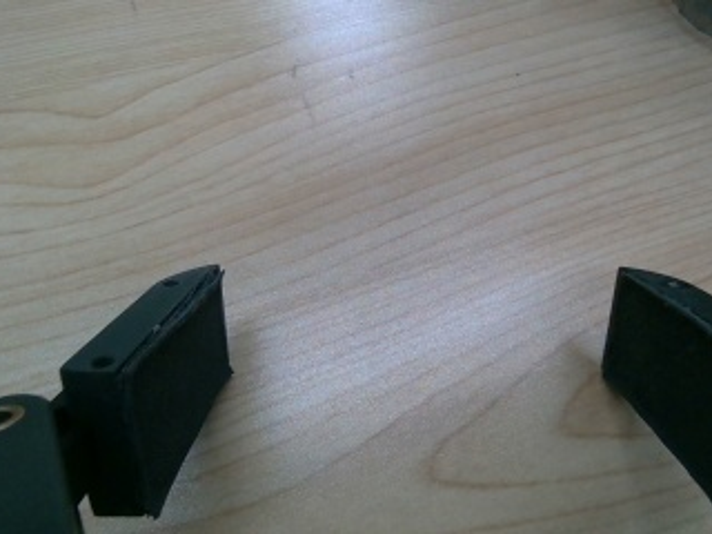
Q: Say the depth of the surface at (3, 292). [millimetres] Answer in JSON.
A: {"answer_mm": 112}
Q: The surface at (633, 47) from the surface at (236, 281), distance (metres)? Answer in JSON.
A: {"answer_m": 0.138}
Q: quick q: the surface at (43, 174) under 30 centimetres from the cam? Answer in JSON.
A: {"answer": true}
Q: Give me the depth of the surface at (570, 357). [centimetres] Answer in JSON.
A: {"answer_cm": 10.0}
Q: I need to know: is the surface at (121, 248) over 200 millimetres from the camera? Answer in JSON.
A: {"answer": false}
